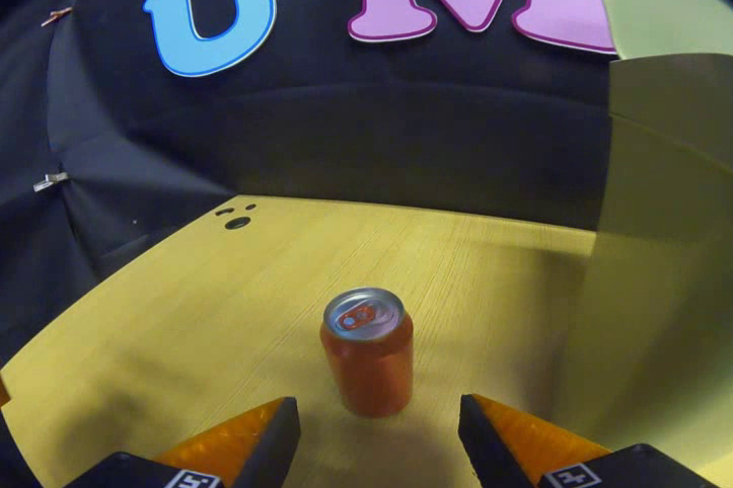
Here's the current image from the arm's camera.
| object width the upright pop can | 5.8 centimeters |
